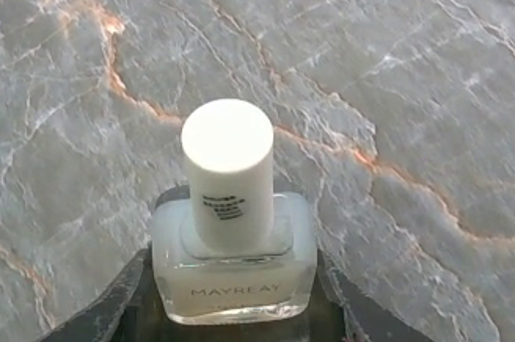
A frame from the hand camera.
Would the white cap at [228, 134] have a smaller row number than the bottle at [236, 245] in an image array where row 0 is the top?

Yes

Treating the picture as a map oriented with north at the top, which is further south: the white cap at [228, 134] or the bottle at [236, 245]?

The bottle

